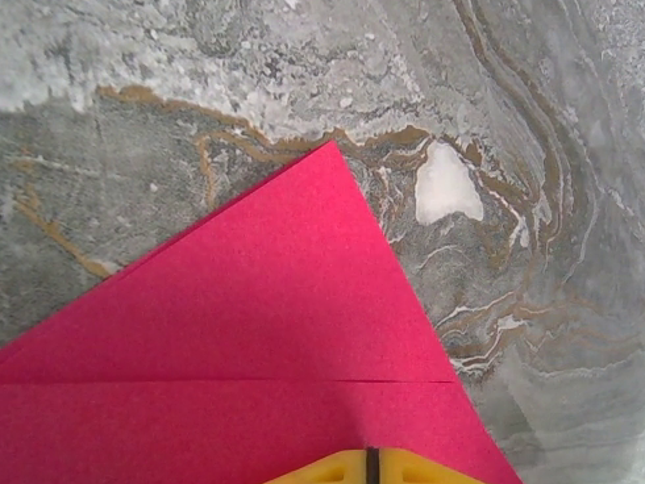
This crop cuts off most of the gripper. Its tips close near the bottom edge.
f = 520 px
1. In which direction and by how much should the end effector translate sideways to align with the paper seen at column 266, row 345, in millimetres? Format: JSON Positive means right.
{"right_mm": -16}
